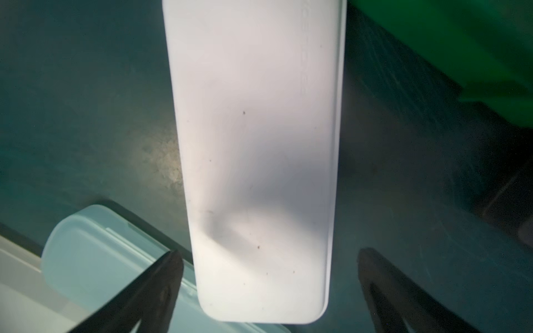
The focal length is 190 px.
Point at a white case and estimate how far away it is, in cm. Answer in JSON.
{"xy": [256, 54], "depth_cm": 9.3}
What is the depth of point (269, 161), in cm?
10.4
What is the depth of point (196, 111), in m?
0.100
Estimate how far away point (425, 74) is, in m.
0.114
